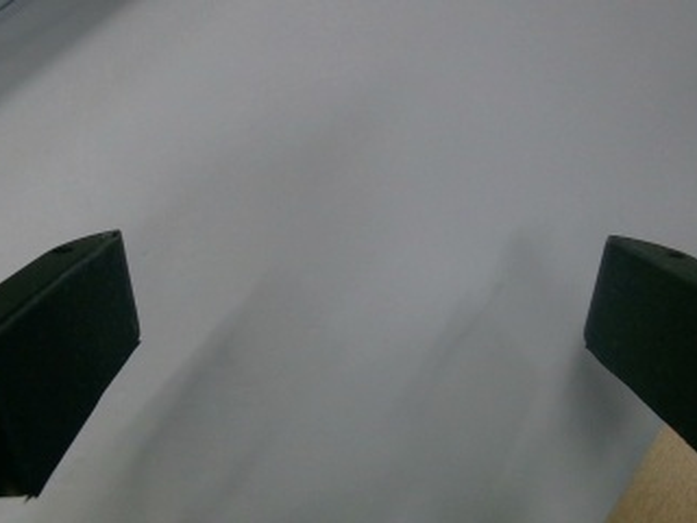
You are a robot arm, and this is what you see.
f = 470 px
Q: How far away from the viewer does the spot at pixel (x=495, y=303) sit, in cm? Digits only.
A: 12
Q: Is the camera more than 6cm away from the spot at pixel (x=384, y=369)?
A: yes
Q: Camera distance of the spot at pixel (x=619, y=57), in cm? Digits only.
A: 15
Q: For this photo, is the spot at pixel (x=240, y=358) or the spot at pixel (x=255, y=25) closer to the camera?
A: spot at pixel (x=240, y=358)
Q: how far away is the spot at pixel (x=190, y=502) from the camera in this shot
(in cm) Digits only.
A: 11
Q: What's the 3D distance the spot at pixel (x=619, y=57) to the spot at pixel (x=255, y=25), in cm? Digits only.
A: 12
